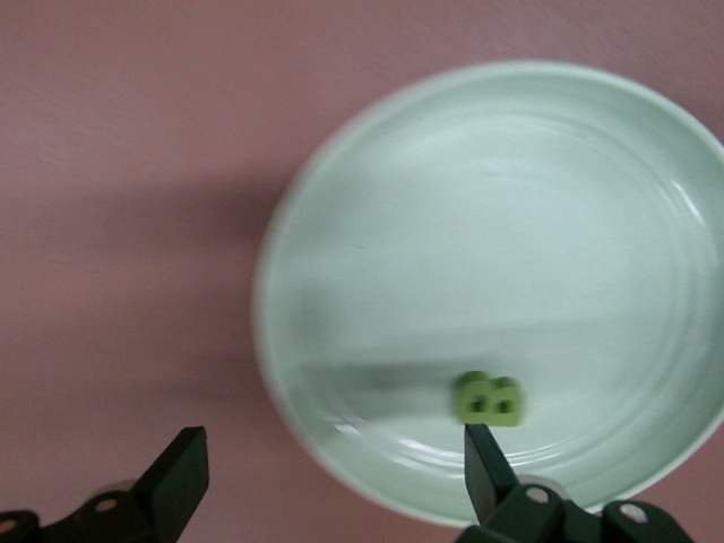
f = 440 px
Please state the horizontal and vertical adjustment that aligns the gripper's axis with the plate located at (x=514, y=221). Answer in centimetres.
right: 7.3 cm, up: 7.9 cm
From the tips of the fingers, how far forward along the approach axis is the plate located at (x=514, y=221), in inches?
approx. 1.0 in
